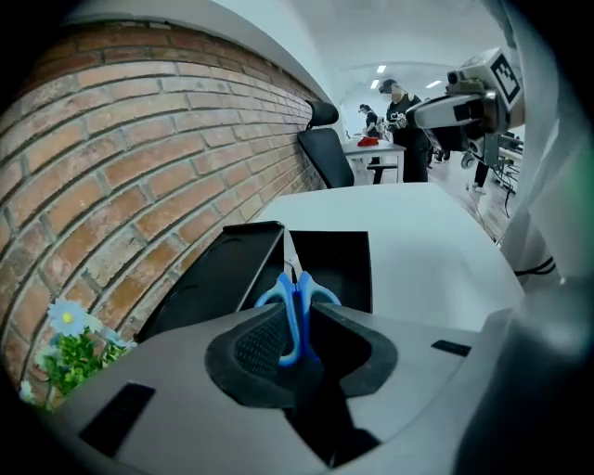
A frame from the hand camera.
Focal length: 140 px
[request] Quick one: depth of the surface at (241, 119)? No need to be exact.
[reply] 391 mm
[request] Work out how far the surface at (315, 226) is from the camera's viewpoint. No need to be exact.
[reply] 353 mm
[request] Determine whether the surface at (309, 189) is positioned at a distance of less than 500 mm from the camera.
[reply] No
[request] Which object has the greater depth, the surface at (283, 144) or the surface at (329, 182)?
[reply] The surface at (329, 182)
